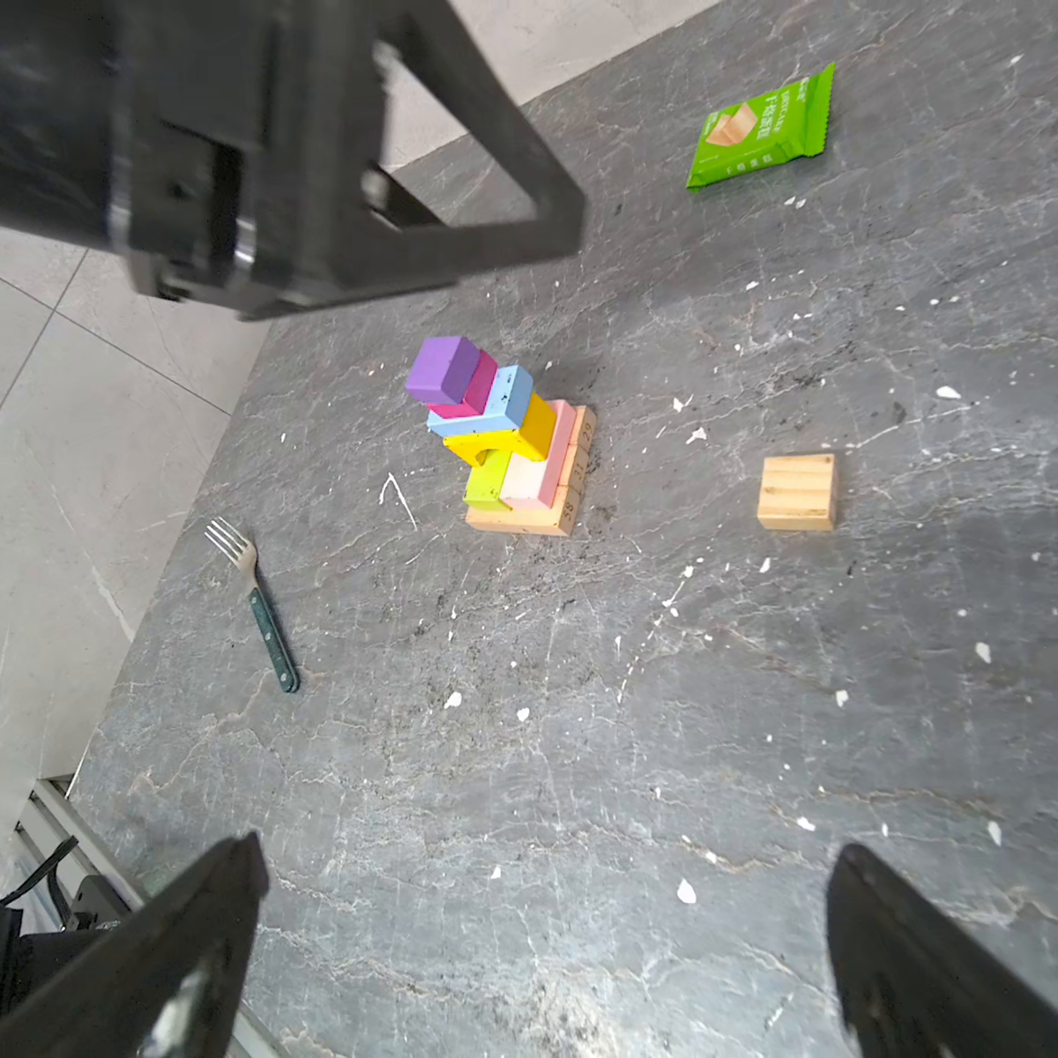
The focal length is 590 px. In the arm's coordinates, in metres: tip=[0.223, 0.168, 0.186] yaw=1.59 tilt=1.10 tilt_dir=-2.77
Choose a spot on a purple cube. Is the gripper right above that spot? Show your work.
Purple cube: at (443, 367)
Spot straight below the gripper: (796, 878)
Offset right in the picture ≈ -0.101 m
Offset up in the picture ≈ 0.209 m
Picture right, in the arm's axes = (cos(yaw), sin(yaw)) = (cos(1.59), sin(1.59)) = (-0.019, 1.000)
Picture up, in the arm's axes = (-sin(yaw), cos(yaw)) = (-1.000, -0.019)
Move = offset right * picture right + offset up * picture up = -0.101 * (-0.019, 1.000) + 0.209 * (-1.000, -0.019) = (-0.207, -0.105) m
Target = tip + move = (0.223, 0.168) + (-0.207, -0.105) = (0.016, 0.063) m
Distance to move = sqrt((-0.207)^2 + (-0.105)^2) = 0.232 m
Lined up (within 0.02 m)? 0.232 >= 0.02, so no
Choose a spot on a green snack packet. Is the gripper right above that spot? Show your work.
Green snack packet: at (757, 129)
Spot straight below the gripper: (796, 878)
Offset right in the picture ≈ 0.062 m, ignoring height (the point only appears left of the landing spot because of the viewpoint)
Offset up in the picture ≈ 0.368 m
Picture right, in the arm's axes = (cos(yaw), sin(yaw)) = (cos(1.59), sin(1.59)) = (-0.019, 1.000)
Picture up, in the arm's axes = (-sin(yaw), cos(yaw)) = (-1.000, -0.019)
Move = offset right * picture right + offset up * picture up = 0.062 * (-0.019, 1.000) + 0.368 * (-1.000, -0.019) = (-0.369, 0.055) m
Target = tip + move = (0.223, 0.168) + (-0.369, 0.055) = (-0.146, 0.223) m
Distance to move = sqrt((-0.369)^2 + 0.055^2) = 0.373 m
Lined up (within 0.02 m)? 0.373 >= 0.02, so no
